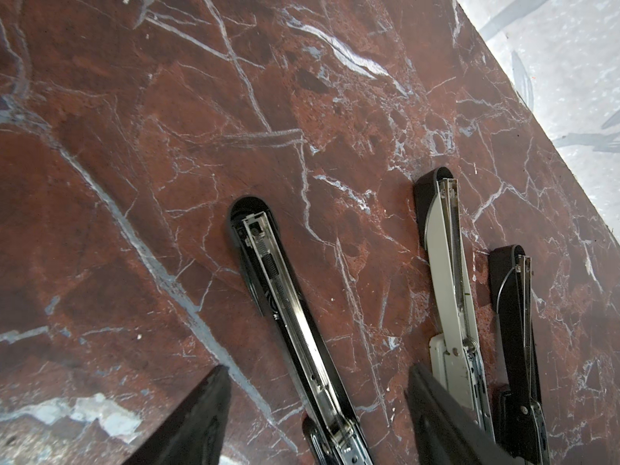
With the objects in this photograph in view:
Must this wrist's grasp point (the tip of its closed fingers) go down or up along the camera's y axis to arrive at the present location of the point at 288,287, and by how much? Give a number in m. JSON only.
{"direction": "up", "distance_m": 0.021}

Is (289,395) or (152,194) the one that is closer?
(152,194)

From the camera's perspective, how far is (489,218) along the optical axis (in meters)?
0.29

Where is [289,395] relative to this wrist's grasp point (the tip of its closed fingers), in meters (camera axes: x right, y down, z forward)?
(-0.015, 0.049, 0.077)

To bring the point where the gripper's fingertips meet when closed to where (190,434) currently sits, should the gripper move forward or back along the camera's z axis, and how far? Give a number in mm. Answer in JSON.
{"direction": "back", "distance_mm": 25}

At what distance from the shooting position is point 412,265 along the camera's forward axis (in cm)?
23.0

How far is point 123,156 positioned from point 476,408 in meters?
0.30

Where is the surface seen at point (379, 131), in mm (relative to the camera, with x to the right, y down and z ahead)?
(63, -84, 230)

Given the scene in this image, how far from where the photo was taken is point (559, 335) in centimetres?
32.4

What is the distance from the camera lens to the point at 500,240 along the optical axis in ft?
0.96

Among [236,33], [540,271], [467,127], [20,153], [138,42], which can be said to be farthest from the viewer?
[540,271]

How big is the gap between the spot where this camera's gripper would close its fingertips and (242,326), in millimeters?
82

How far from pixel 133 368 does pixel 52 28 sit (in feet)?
0.56

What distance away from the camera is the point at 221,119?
0.17m

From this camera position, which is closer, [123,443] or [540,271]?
[123,443]

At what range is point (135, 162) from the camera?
14.9 cm

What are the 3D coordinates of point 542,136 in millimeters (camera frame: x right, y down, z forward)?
(331, -127, 358)

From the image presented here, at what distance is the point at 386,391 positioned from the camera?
0.670 ft

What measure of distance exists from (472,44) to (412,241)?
10.07 inches

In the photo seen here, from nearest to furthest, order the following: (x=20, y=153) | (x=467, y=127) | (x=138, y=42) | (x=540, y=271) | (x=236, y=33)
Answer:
1. (x=20, y=153)
2. (x=138, y=42)
3. (x=236, y=33)
4. (x=467, y=127)
5. (x=540, y=271)

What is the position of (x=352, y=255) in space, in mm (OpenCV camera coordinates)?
(34, 17, 204)

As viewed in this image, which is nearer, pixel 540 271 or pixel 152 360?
pixel 152 360

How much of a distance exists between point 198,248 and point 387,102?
20.0cm

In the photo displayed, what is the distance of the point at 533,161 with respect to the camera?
341 mm

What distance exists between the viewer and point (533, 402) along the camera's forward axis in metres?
0.24

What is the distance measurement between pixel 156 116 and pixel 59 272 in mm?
91

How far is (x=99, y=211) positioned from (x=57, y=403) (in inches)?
3.40
